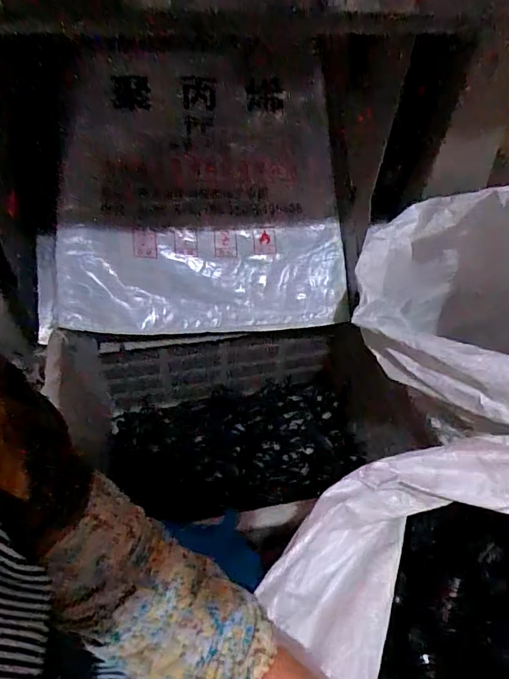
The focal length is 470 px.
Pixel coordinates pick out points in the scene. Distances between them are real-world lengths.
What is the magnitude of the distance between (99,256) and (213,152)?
35.2 centimetres

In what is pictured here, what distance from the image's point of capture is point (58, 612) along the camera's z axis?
0.368 m

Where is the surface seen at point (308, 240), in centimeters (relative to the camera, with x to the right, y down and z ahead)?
(11.0, -20.3, 97.2)

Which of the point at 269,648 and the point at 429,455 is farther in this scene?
the point at 429,455

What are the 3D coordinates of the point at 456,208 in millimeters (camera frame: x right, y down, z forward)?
(296, -192, 697)

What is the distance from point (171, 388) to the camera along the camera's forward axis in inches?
40.68

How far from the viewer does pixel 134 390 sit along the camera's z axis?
40.21 inches

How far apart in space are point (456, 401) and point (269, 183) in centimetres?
67.9

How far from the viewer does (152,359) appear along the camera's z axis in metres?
0.974

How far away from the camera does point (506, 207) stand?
0.660 metres

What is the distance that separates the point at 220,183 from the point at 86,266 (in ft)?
1.214

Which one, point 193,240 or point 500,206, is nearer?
point 500,206

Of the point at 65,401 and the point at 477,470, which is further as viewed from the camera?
the point at 65,401

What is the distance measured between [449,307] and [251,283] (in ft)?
1.283

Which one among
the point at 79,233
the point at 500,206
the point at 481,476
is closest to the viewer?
the point at 481,476

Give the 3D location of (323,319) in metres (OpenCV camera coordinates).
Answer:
(0.138, -0.040, 0.944)

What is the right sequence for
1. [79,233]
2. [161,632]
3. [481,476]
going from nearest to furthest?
[161,632] < [481,476] < [79,233]

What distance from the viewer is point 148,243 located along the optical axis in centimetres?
95.9

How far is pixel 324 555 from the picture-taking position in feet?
1.655

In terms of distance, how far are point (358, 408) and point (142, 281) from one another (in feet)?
1.772

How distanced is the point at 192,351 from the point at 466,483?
61.7 cm

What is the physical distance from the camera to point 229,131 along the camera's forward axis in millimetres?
1006

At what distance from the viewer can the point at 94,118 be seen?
2.976ft
